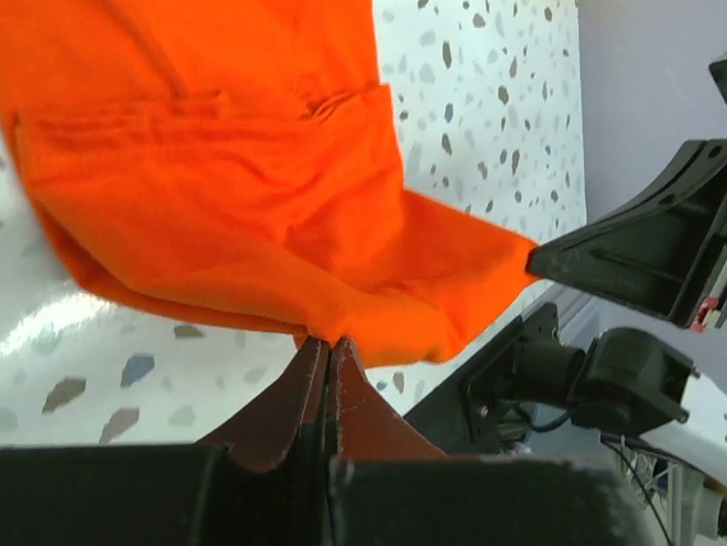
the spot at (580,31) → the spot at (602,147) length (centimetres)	15
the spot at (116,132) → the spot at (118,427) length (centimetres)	14
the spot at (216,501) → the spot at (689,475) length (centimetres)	150
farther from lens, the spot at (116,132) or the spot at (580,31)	spot at (580,31)
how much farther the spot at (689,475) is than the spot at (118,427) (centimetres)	98
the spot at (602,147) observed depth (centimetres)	66
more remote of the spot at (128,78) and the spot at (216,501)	spot at (128,78)
